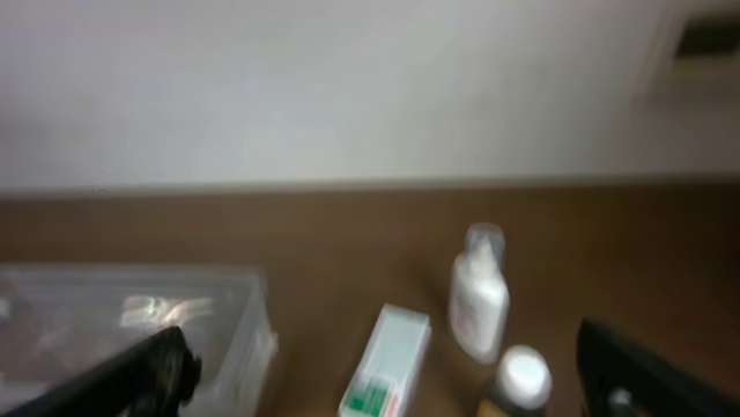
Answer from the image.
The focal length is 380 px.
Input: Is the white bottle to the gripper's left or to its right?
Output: right
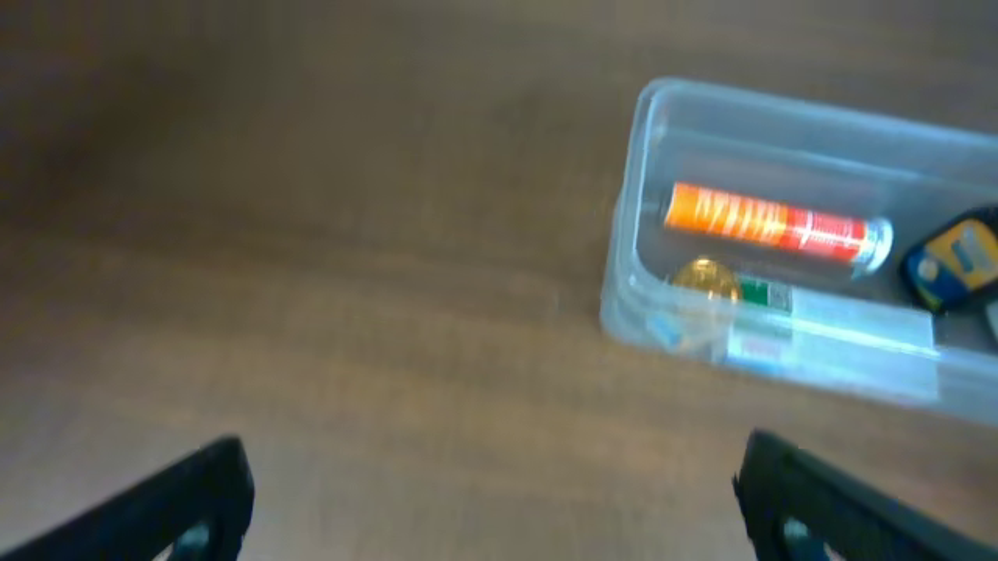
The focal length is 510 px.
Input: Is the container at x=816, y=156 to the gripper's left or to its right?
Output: right
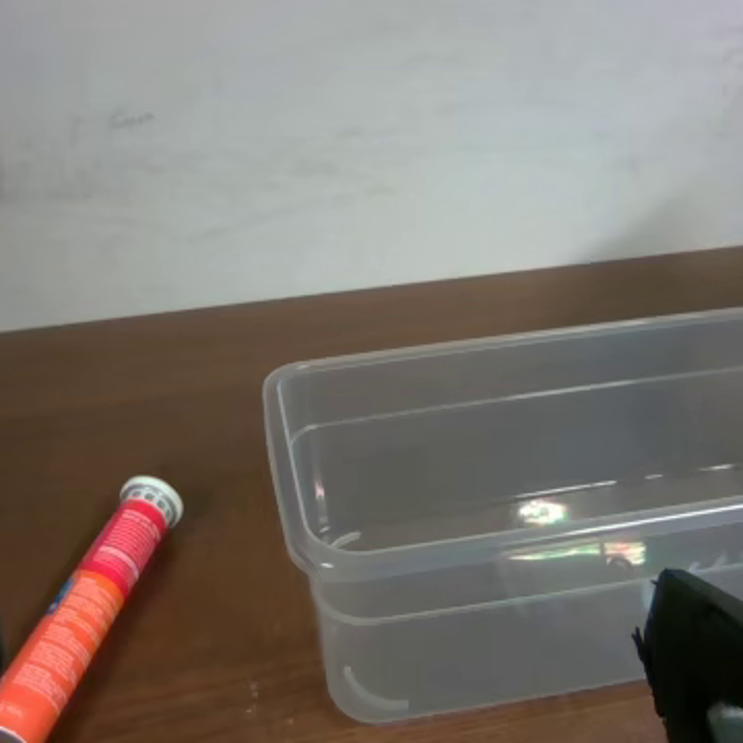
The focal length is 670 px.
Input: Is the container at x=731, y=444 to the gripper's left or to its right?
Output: right
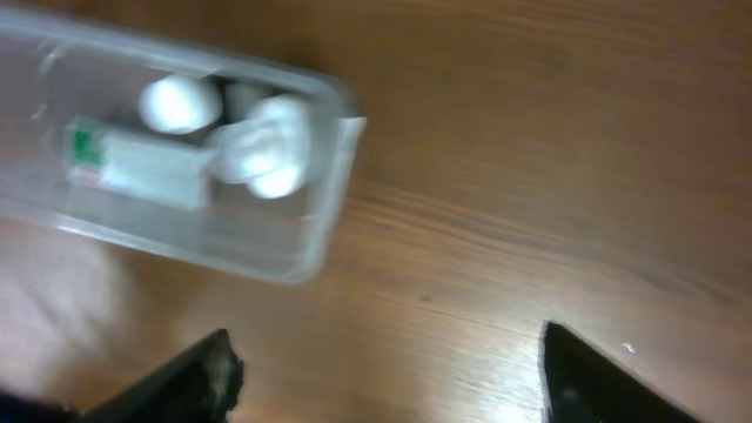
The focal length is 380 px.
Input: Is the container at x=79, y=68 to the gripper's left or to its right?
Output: left
